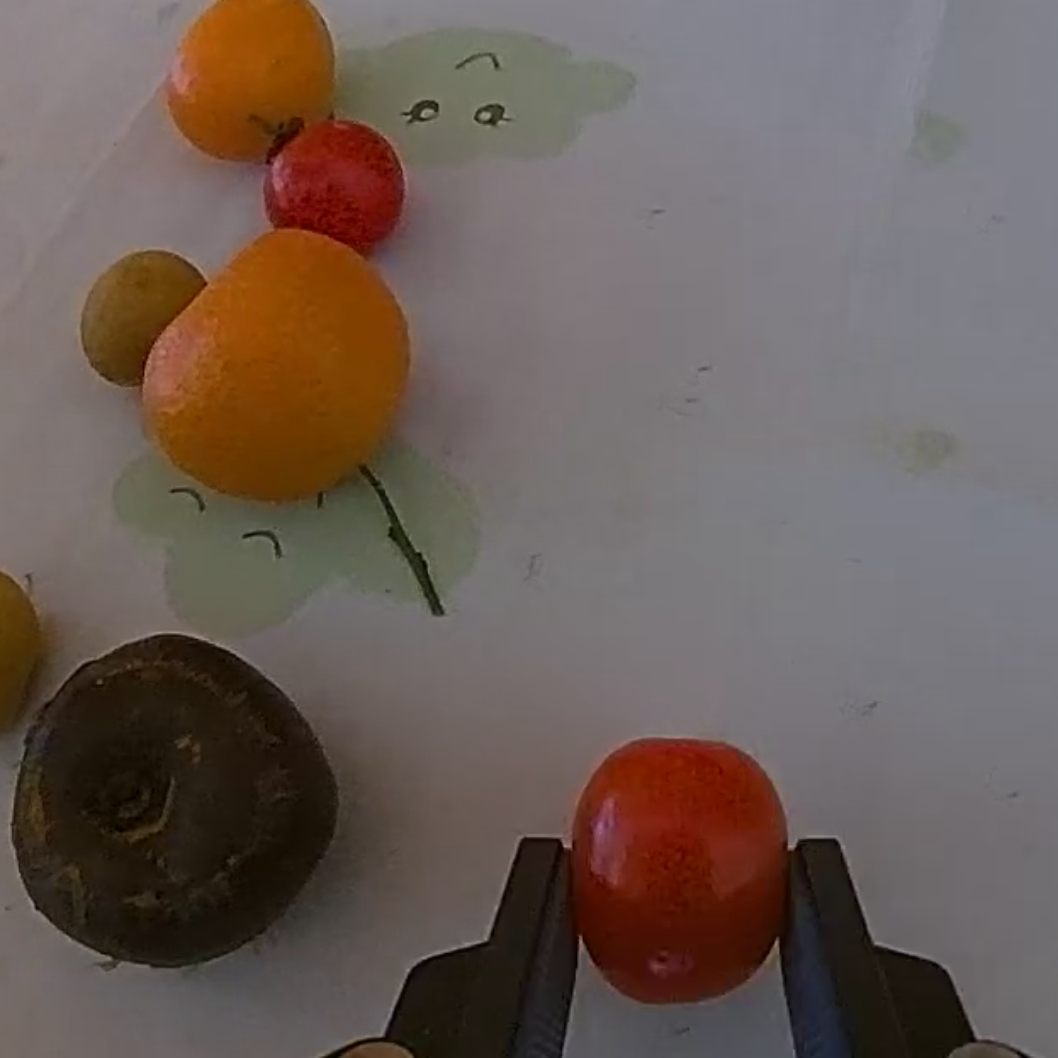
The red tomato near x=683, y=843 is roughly 2.4 cm across.
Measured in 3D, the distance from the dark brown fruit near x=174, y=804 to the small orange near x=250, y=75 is 13.4 cm.
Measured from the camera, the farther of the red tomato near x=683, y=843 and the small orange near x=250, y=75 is the small orange.
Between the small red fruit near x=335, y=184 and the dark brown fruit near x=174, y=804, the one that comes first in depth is the dark brown fruit.
